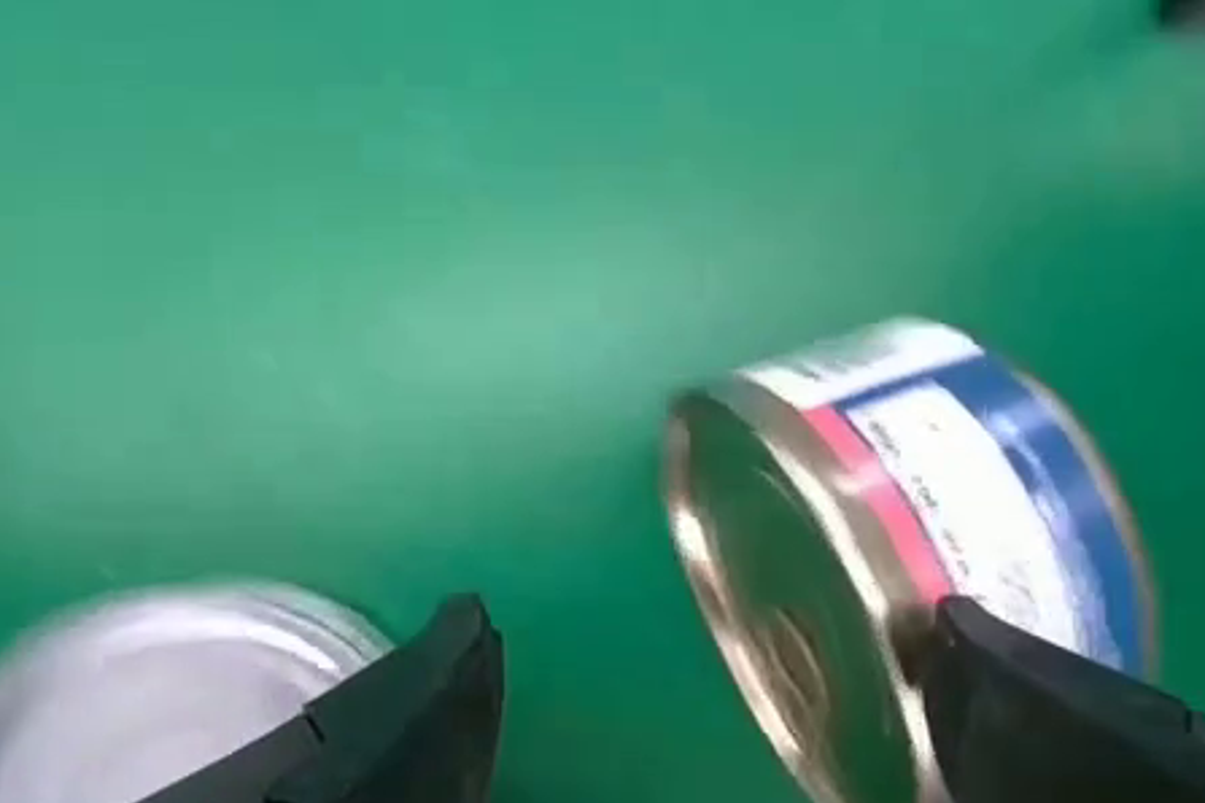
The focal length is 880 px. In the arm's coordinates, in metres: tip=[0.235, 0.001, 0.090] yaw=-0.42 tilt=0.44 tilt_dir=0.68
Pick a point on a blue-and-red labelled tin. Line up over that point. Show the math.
Blue-and-red labelled tin: pixel (904, 607)
Where the gripper would land: (593, 596)
Offset right in the image ≈ 0.023 m
Offset up in the image ≈ 0.006 m
Image right, in the arm's axes = (cos(yaw), sin(yaw)) = (cos(-0.42), sin(-0.42)) = (0.913, -0.408)
Image up, in the arm's axes = (-sin(yaw), cos(yaw)) = (0.408, 0.913)
Move = offset right × image right + offset up × image up = 0.023 × (0.913, -0.408) + 0.006 × (0.408, 0.913) = (0.023, -0.004) m
Target = tip + move = (0.235, 0.001) + (0.023, -0.004) = (0.258, -0.003) m
Distance to move = √(0.023² + (-0.004)²) = 0.023 m
Lined up to begin with (within 0.02 m)? 0.023 ≥ 0.02, so no
